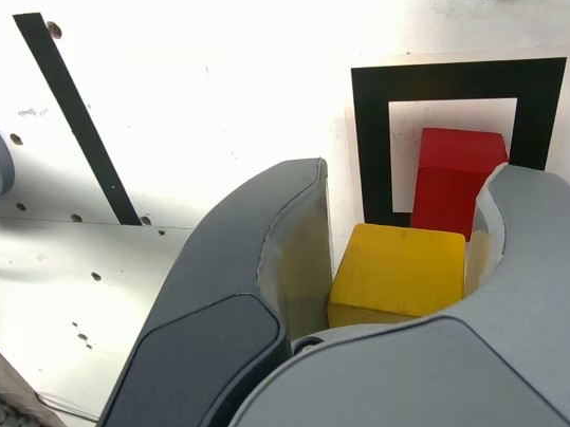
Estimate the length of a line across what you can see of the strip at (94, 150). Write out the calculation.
True span ~ 14.8 cm
Opposite edges: (26, 14), (131, 224)
Span in pixels = sqrt((131 - 26)**2 + (224 - 14)**2) = 235 px
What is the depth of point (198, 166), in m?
0.264
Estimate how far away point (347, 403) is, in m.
0.053
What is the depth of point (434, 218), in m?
0.194
